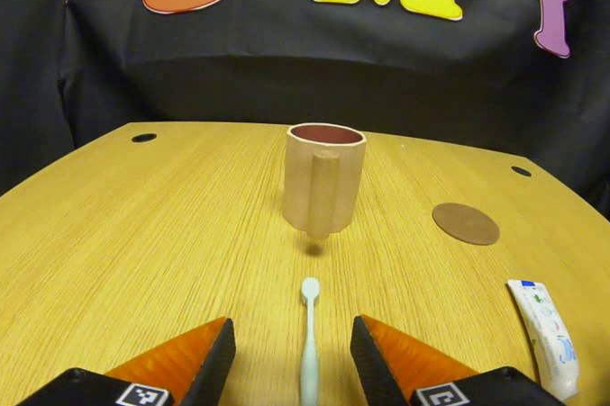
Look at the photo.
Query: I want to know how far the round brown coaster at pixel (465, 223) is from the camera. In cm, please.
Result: Somewhere near 29.7 cm.
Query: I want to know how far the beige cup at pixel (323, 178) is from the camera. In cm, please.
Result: Somewhere near 20.4 cm.
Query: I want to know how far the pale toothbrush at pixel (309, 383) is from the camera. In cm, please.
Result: Somewhere near 13.6 cm.
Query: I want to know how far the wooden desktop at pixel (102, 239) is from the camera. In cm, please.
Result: Somewhere near 23.7 cm.
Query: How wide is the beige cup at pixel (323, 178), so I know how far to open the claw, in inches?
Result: Around 2.6 in across.
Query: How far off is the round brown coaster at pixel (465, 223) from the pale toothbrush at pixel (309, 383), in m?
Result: Roughly 0.266 m.
